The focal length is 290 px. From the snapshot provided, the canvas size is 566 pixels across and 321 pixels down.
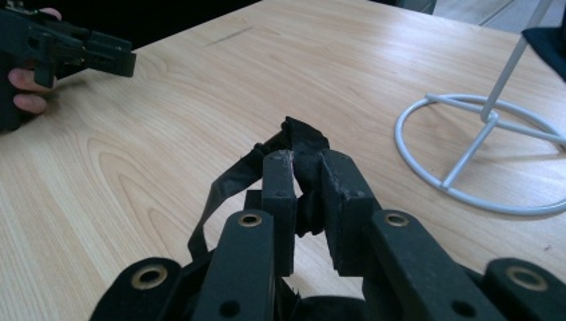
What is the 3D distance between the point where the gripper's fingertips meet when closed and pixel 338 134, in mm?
154

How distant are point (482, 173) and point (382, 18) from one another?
1.018ft

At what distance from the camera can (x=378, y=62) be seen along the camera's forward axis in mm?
342

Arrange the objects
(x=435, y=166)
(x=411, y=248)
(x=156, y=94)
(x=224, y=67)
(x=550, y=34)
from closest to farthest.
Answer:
1. (x=411, y=248)
2. (x=550, y=34)
3. (x=435, y=166)
4. (x=156, y=94)
5. (x=224, y=67)

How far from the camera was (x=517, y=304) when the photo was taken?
0.050 m

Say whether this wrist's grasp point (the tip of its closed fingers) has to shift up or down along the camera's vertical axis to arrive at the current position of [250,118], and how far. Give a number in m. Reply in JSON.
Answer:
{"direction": "up", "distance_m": 0.047}

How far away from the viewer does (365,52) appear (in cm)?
36.0

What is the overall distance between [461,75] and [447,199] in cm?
18.0

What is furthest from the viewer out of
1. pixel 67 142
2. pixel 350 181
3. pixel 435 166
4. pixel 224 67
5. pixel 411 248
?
pixel 224 67

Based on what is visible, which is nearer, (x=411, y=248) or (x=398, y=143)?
(x=411, y=248)

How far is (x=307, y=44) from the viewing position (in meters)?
0.383

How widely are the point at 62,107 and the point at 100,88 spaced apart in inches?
1.74

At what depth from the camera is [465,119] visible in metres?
0.262

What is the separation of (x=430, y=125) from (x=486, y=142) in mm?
45

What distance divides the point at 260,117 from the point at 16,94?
0.232m

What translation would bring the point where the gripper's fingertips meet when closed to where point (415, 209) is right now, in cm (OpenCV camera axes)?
(8.4, 2.7, 8.8)

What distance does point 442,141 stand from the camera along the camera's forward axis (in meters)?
0.245

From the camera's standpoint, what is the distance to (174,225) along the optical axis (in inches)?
7.92

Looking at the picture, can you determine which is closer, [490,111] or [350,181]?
[350,181]

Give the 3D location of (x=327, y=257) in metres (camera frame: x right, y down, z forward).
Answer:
(0.028, 0.060, 0.180)

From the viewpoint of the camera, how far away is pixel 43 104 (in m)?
0.295

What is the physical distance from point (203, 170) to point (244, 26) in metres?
0.293

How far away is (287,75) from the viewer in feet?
1.089

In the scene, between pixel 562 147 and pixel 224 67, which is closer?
pixel 562 147

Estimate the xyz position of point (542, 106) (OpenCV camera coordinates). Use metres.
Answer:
(0.244, -0.050, 0.270)

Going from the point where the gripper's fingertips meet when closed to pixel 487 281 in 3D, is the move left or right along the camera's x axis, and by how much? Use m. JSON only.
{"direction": "right", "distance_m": 0.031}

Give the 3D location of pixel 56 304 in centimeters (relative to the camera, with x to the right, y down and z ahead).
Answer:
(-13.2, 8.4, 16.8)
